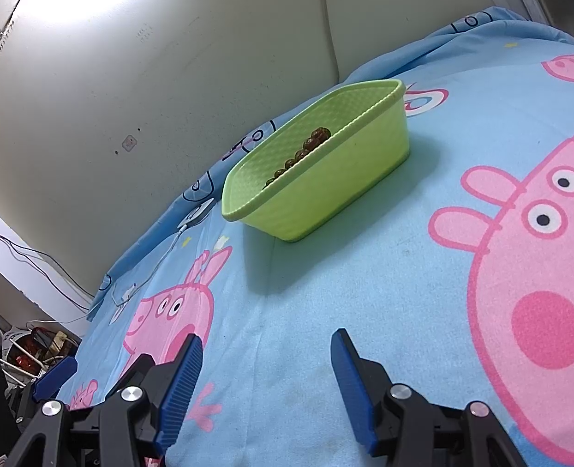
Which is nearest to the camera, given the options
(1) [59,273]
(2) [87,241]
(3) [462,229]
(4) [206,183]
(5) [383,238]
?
(3) [462,229]

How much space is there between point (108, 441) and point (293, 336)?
0.383 feet

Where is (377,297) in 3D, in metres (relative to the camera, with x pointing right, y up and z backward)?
(0.045, -0.031, -0.133)

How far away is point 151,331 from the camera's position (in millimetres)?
295

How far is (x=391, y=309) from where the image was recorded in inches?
4.84

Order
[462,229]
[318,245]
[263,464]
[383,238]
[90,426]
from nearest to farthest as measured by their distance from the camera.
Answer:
1. [90,426]
2. [263,464]
3. [462,229]
4. [383,238]
5. [318,245]

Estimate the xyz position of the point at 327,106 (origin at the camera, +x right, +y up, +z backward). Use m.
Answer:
(0.049, 0.152, -0.312)

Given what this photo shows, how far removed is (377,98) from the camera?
230 millimetres

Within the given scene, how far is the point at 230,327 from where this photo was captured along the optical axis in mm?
197

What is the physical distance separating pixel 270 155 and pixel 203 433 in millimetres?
290

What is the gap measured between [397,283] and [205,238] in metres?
0.310

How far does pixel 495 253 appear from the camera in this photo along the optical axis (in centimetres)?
10.3

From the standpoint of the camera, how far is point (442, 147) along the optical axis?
7.15 inches

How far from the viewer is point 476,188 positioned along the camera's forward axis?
0.441ft

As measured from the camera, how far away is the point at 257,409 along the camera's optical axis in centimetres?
12.8

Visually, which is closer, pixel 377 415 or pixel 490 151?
pixel 377 415

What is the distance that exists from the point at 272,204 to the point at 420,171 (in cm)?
10.6

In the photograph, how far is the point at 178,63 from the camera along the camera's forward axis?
15.74 inches

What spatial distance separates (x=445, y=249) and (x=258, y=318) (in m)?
0.125

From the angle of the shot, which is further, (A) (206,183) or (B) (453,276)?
(A) (206,183)

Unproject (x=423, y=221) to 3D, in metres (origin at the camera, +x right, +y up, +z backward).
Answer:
(0.077, 0.008, -0.147)

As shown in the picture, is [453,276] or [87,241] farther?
[87,241]

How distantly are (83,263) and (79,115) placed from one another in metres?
0.446
